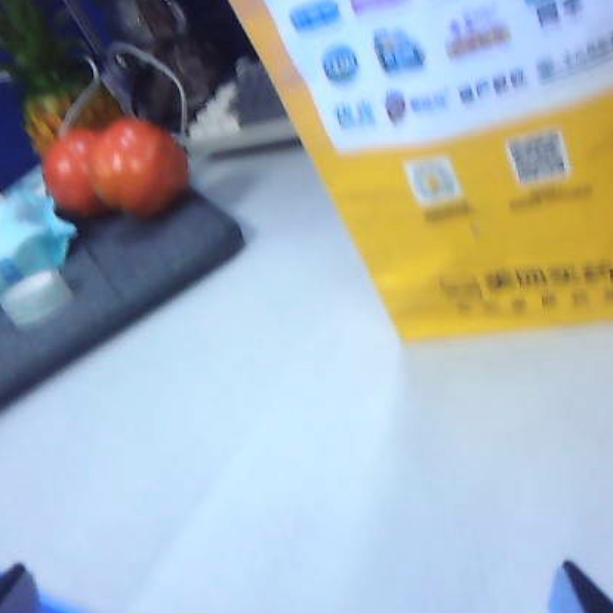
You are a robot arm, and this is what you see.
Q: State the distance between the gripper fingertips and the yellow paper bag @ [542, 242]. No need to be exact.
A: About 21 centimeters.
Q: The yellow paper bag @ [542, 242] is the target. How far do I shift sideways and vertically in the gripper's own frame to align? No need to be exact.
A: 8 centimeters to the right, 4 centimeters down.
